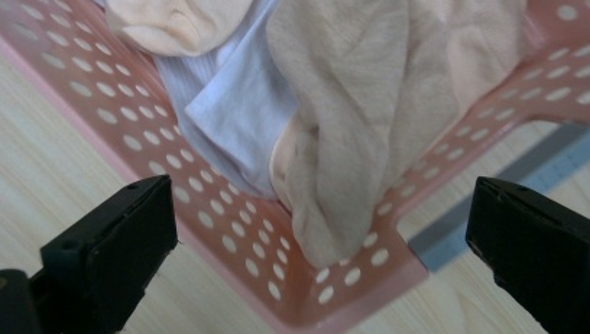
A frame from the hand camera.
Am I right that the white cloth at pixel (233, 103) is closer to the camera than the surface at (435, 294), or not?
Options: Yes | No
Yes
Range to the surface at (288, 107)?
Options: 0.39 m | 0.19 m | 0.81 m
0.19 m
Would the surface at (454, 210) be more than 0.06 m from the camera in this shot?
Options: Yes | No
Yes
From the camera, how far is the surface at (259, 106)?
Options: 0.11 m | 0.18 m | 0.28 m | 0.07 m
0.18 m
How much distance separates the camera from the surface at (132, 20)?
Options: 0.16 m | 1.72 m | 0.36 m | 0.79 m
0.16 m
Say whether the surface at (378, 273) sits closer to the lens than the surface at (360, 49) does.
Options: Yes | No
Yes
